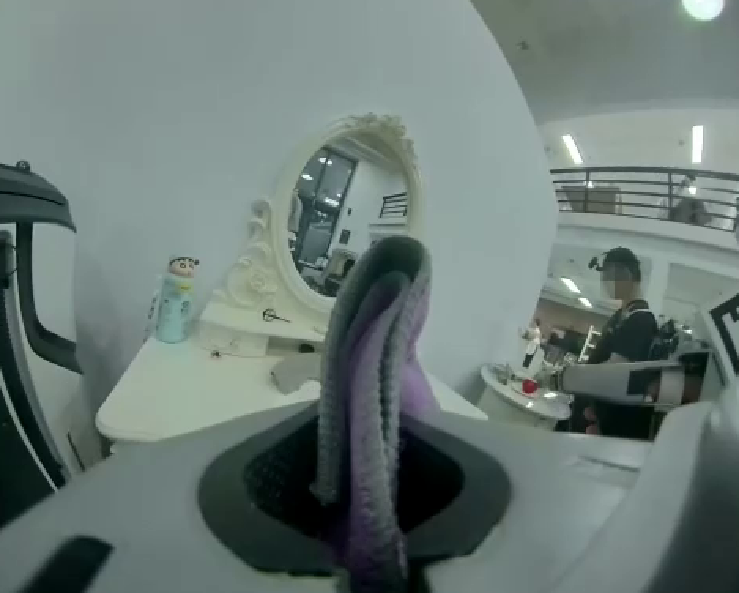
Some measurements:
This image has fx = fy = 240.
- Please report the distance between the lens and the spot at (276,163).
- 57 centimetres.
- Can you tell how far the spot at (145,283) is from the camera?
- 46 centimetres.
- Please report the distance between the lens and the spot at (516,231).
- 132 centimetres.
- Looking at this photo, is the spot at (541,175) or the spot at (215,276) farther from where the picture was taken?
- The spot at (541,175).
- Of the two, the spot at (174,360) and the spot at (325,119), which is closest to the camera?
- The spot at (174,360).
